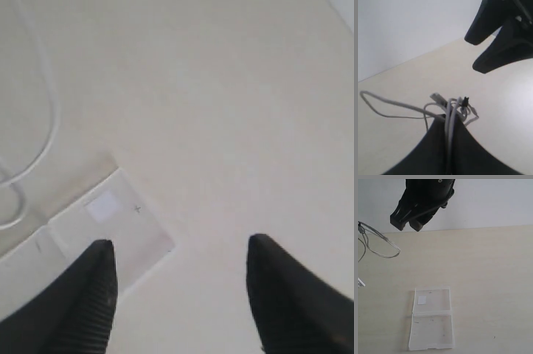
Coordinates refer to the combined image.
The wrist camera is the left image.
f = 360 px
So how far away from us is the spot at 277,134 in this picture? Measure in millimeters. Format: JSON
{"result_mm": 462}
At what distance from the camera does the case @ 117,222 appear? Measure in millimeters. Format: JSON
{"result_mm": 401}
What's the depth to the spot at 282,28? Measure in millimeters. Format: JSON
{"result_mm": 484}
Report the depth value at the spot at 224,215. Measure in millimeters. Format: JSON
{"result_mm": 431}
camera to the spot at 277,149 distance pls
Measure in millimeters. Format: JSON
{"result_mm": 459}
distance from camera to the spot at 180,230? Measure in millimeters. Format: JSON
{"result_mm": 416}
